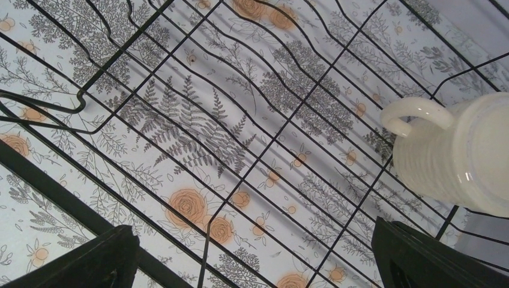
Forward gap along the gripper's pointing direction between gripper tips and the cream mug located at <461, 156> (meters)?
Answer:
about 0.110 m
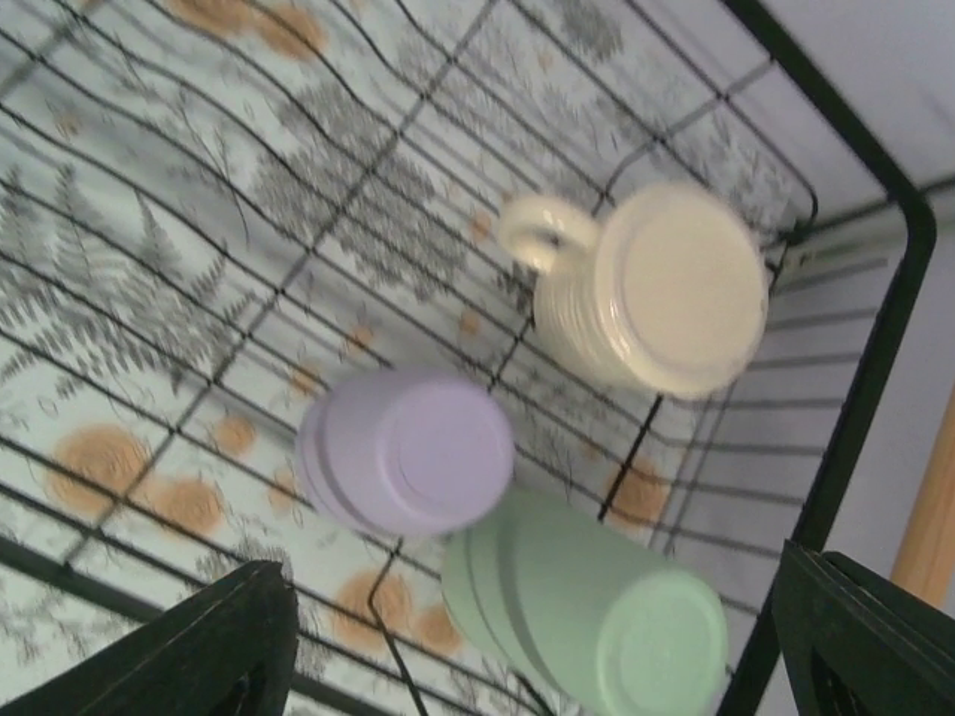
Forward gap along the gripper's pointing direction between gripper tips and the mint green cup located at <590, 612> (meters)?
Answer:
about 0.101 m
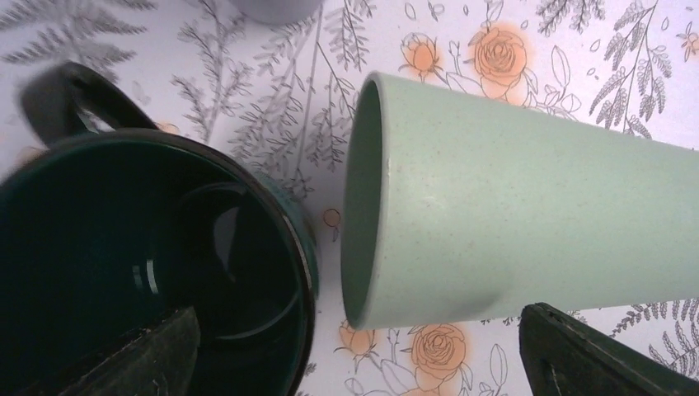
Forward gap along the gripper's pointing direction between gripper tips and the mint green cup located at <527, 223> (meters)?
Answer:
about 0.010 m
